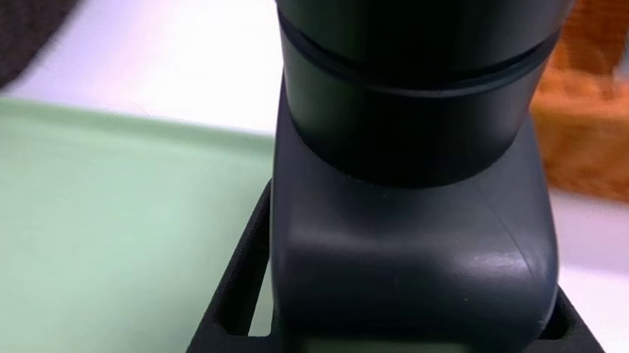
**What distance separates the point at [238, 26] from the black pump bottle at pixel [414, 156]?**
~32.6 cm

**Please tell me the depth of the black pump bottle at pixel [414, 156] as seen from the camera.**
~5.8 cm

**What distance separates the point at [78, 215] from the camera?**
~24.8 cm

